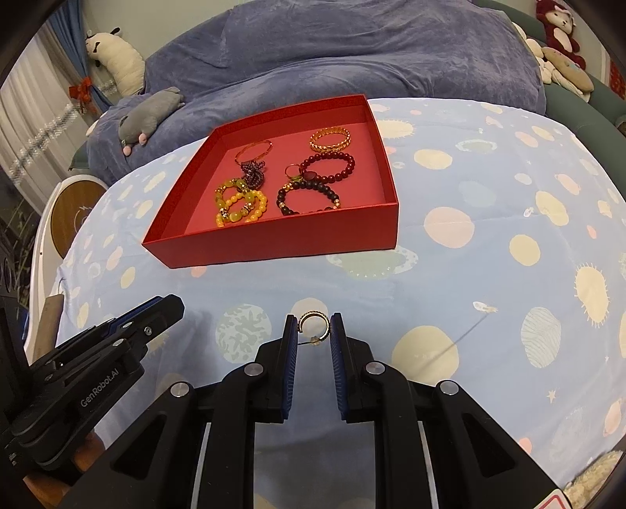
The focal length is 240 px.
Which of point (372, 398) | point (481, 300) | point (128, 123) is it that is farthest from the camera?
point (128, 123)

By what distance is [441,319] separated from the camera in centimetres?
15.1

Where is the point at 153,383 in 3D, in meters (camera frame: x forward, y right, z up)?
(0.170, -0.151, -0.112)

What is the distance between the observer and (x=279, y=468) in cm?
11.9

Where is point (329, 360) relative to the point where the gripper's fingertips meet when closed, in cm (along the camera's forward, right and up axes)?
(2.7, 0.9, -3.0)

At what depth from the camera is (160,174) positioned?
413 mm

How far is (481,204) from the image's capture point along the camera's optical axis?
193 mm

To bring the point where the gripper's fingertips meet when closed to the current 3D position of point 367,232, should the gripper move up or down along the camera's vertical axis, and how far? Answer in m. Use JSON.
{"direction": "up", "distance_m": 0.059}

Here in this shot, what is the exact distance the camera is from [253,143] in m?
0.353

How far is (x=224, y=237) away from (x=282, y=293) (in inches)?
2.58

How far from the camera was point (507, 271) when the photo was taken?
153 millimetres

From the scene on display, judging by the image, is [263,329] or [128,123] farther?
[128,123]

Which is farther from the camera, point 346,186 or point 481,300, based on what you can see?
point 346,186

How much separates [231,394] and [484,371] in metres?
0.154

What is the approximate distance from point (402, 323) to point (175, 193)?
0.280m

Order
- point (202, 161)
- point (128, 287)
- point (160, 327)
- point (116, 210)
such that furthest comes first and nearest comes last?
point (116, 210) > point (202, 161) > point (128, 287) > point (160, 327)

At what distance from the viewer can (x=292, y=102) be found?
71.5 cm

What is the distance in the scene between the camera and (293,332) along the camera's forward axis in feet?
0.350

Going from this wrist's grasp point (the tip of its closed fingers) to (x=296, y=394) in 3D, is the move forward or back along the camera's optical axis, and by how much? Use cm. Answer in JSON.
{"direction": "forward", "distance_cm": 1.9}

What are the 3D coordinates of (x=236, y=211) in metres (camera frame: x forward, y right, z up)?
(0.265, -0.089, 0.060)

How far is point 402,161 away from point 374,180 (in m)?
0.051

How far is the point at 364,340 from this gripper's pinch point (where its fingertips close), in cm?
4.7

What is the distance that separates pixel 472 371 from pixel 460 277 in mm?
73

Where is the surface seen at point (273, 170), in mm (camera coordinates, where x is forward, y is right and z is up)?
(292, -52, 119)

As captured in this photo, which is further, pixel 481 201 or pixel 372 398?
pixel 481 201

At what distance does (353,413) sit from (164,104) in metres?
1.432

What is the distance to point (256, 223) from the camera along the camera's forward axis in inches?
6.74
